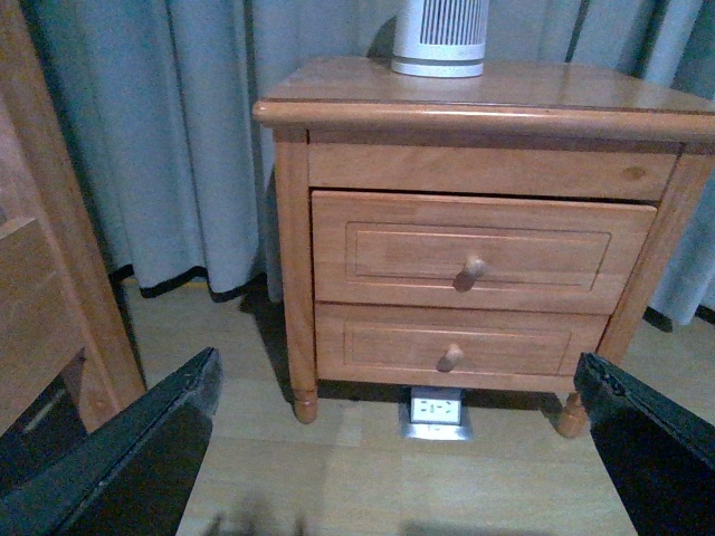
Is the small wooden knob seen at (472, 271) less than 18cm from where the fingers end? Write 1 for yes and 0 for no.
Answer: 0
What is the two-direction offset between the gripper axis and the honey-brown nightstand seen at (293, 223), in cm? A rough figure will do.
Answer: Move 7cm left and 12cm down.
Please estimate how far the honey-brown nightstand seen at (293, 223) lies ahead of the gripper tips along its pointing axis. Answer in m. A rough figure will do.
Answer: The honey-brown nightstand seen at (293, 223): 0.35m.
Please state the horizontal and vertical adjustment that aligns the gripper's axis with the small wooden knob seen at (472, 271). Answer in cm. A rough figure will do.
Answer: The gripper should go 12cm right and 17cm down.
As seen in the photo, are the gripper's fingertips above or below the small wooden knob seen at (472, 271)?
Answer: The gripper's fingertips appear below the small wooden knob seen at (472, 271) in the photo.
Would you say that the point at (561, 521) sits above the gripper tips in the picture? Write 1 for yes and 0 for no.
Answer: 0.
